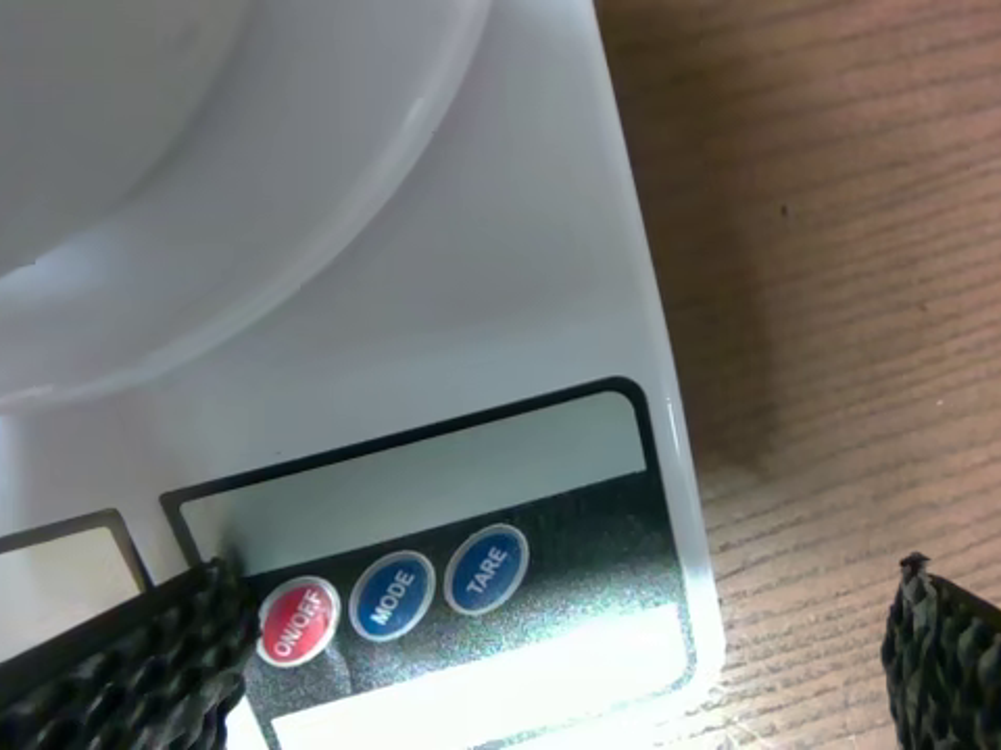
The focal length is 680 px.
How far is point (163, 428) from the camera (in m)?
0.089
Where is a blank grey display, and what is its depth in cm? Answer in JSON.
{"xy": [424, 469], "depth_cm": 9.6}
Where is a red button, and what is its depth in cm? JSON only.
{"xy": [301, 617], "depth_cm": 9.8}
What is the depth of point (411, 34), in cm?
7.5
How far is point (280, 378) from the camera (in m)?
0.090
